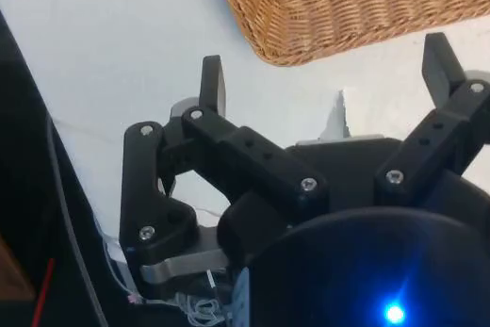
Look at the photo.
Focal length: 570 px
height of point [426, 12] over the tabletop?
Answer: Its height is 0.045m.
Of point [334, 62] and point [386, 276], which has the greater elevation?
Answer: It's point [386, 276].
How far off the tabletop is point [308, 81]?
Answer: It's 0.000m up.
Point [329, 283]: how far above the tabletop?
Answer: It's 0.467m up.
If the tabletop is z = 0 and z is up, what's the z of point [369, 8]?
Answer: Its height is 0.026m.
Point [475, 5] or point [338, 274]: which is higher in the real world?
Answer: Point [338, 274] is higher.
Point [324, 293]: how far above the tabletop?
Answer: It's 0.469m up.
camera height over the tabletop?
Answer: It's 0.522m up.
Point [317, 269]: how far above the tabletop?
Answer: Its height is 0.463m.
